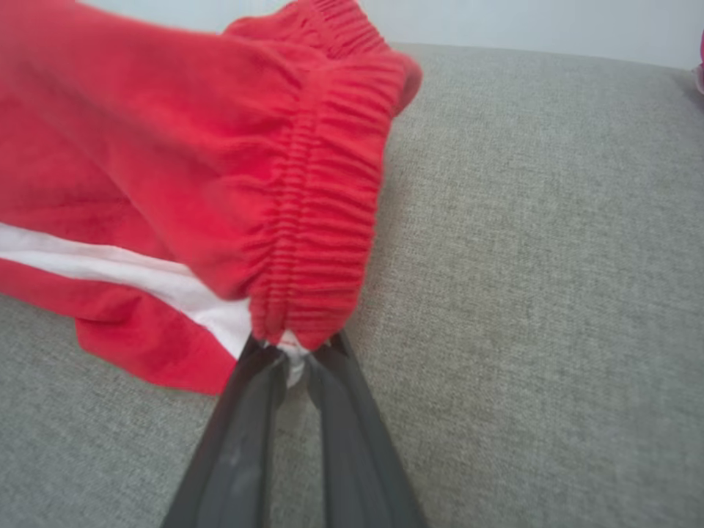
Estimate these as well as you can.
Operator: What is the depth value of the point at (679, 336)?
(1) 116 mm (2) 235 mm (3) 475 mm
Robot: (1) 116 mm
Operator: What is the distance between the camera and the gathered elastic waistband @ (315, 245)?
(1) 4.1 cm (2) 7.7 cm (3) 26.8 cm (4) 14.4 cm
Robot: (2) 7.7 cm
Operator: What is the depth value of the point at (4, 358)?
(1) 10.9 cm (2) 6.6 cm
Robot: (1) 10.9 cm
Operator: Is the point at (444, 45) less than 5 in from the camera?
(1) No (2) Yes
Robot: (1) No
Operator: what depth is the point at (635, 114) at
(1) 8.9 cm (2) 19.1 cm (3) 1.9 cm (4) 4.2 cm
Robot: (2) 19.1 cm
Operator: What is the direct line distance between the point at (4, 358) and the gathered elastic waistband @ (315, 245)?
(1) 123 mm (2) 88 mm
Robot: (1) 123 mm
